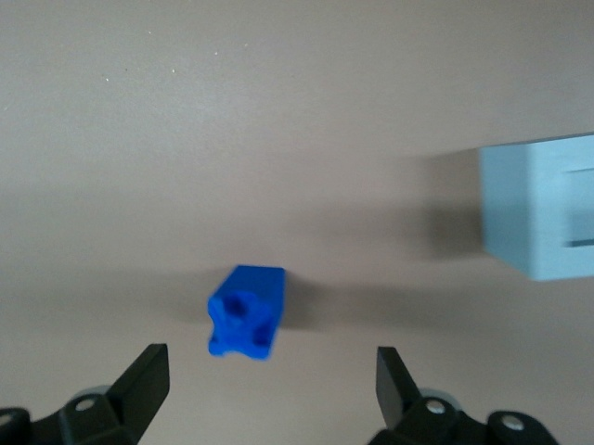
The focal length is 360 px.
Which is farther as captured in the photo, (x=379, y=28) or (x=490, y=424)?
(x=379, y=28)

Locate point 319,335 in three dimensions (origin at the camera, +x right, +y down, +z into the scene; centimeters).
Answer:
(1.7, 10.5, 33.5)

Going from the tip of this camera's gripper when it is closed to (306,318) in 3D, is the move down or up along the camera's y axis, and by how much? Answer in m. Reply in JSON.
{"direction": "down", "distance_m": 0.036}

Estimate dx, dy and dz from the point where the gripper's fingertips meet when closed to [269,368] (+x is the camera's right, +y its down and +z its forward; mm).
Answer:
(-21, 88, 190)

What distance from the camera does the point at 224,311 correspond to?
0.824 ft

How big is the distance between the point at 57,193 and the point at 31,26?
146 millimetres

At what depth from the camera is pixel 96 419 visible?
0.089 meters

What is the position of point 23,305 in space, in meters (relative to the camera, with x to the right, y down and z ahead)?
(-0.279, 0.083, 0.356)

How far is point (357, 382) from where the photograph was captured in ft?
1.115

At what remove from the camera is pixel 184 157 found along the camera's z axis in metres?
0.317

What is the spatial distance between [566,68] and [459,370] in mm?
271

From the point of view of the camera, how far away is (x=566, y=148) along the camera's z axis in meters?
0.215

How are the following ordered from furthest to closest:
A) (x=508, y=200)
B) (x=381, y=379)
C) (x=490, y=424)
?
(x=508, y=200) → (x=381, y=379) → (x=490, y=424)

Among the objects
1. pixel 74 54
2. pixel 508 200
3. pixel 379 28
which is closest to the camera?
pixel 508 200

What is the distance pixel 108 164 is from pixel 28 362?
22.9 cm

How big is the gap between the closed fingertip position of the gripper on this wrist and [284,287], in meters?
0.168

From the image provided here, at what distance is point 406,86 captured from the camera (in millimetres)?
291

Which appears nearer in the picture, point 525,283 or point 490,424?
point 490,424

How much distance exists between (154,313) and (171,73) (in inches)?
8.76

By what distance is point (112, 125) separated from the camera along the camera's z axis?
31.8cm

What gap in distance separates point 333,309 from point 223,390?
141mm

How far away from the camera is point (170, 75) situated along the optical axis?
306mm

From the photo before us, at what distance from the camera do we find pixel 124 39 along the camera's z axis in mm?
304

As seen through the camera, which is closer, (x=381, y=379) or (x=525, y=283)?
(x=381, y=379)

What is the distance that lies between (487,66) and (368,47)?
96 millimetres

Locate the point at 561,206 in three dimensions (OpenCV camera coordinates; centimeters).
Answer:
(16.3, -1.1, 22.3)

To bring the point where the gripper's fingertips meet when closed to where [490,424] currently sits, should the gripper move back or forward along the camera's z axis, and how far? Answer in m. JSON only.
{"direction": "back", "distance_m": 0.056}
